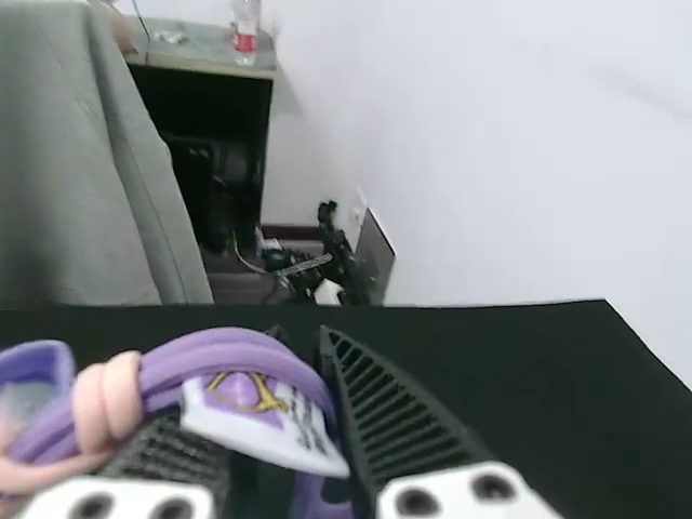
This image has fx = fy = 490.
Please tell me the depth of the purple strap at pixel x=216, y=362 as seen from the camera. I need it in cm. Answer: 10.0 cm.
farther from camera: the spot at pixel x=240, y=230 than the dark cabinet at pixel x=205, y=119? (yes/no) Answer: Yes.
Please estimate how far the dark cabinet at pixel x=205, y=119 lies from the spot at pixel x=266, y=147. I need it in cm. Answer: 22.3 cm.
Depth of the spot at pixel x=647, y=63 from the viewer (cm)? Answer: 56.8 cm.
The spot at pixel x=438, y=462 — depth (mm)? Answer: 86 mm.
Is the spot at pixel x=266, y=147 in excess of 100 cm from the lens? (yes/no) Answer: Yes.
